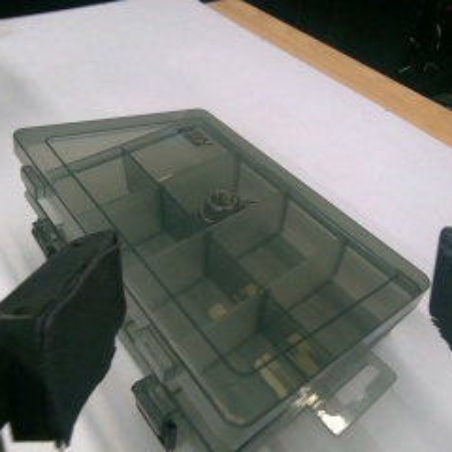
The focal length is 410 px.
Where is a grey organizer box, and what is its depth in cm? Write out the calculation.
Position in the image: (268, 290)
Opposite edges: (17, 152), (362, 410)
Size in pixels = √((362 − 17)² + (410 − 152)²) = 431 px
Actual size ≈ 21.9 cm
Depth = focal length × actual size ÷ size in pixels = 410 × 21.9 ÷ 431 = 20.8 cm
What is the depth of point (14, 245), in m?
0.26
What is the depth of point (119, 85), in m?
0.41
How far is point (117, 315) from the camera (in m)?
0.09
